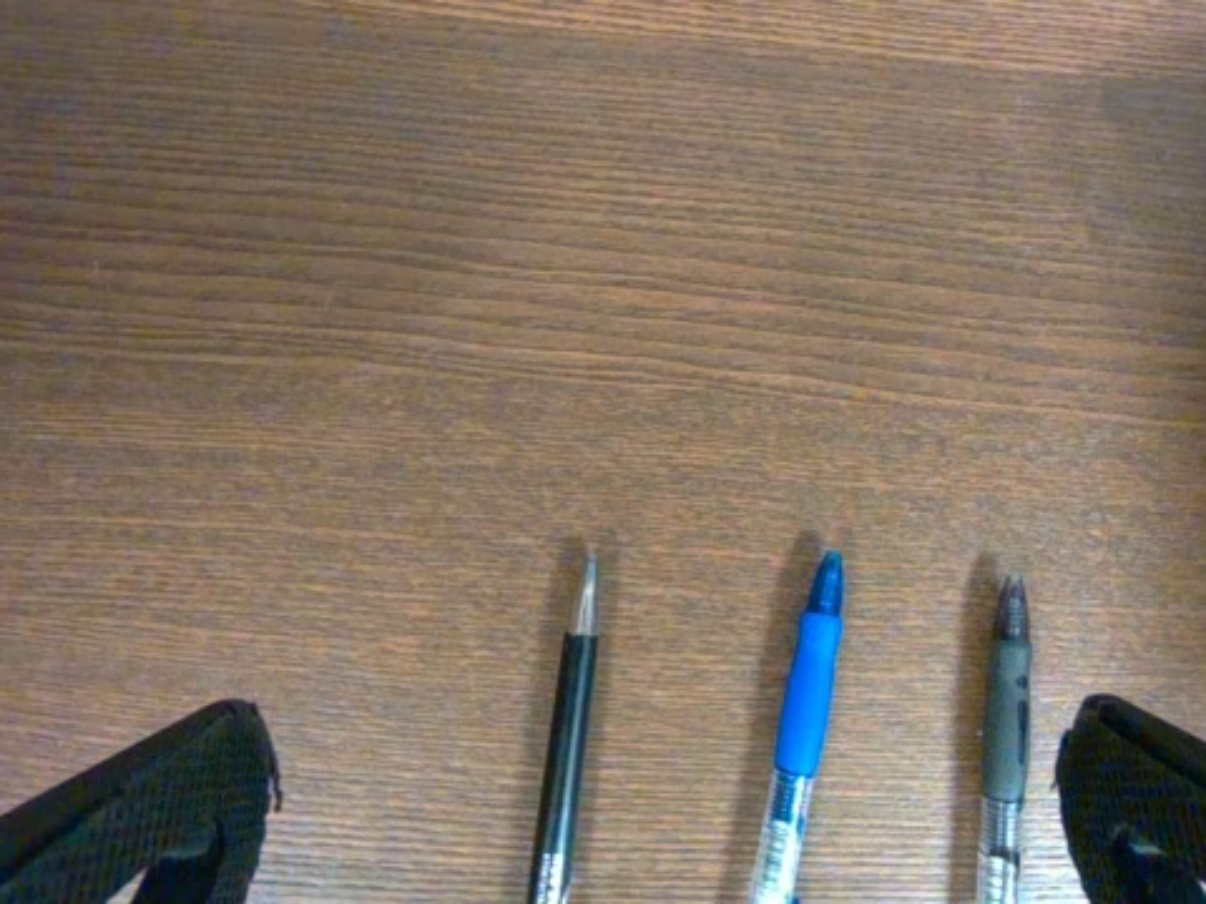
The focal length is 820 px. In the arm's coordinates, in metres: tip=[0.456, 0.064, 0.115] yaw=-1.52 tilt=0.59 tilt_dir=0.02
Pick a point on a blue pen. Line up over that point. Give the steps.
Blue pen: pixel (810, 691)
Going straight down, the gripper lands at: (662, 642)
Offset right in the picture ~ 0.037 m
Offset up in the picture ~ -0.011 m
Picture right, in the arm's axes = (cos(yaw), sin(yaw)) = (cos(-1.52), sin(-1.52)) = (0.051, -0.999)
Picture up, in the arm's axes = (-sin(yaw), cos(yaw)) = (0.999, 0.051)
Move = offset right * picture right + offset up * picture up = 0.037 * (0.051, -0.999) + (-0.011) * (0.999, 0.051) = (-0.009, -0.038) m
Goal = tip + move = (0.456, 0.064) + (-0.009, -0.038) = (0.447, 0.026) m
Length of the move = sqrt((-0.009)**2 + (-0.038)**2) = 0.039 m
Lined up before the move (within 0.02 m)? 0.039 >= 0.02, so no
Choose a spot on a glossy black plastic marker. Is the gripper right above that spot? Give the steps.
Glossy black plastic marker: pixel (574, 679)
Going straight down, the gripper lands at: (662, 642)
Offset right in the picture ~ -0.024 m
Offset up in the picture ~ -0.010 m
Picture right, in the arm's axes = (cos(yaw), sin(yaw)) = (cos(-1.52), sin(-1.52)) = (0.051, -0.999)
Picture up, in the arm's axes = (-sin(yaw), cos(yaw)) = (0.999, 0.051)
Move = offset right * picture right + offset up * picture up = -0.024 * (0.051, -0.999) + (-0.010) * (0.999, 0.051) = (-0.011, 0.023) m
Goal = tip + move = (0.456, 0.064) + (-0.011, 0.023) = (0.445, 0.087) m
Length of the move = sqrt((-0.011)**2 + 0.023**2) = 0.025 m
Lined up (within 0.02 m)? 0.025 >= 0.02, so no
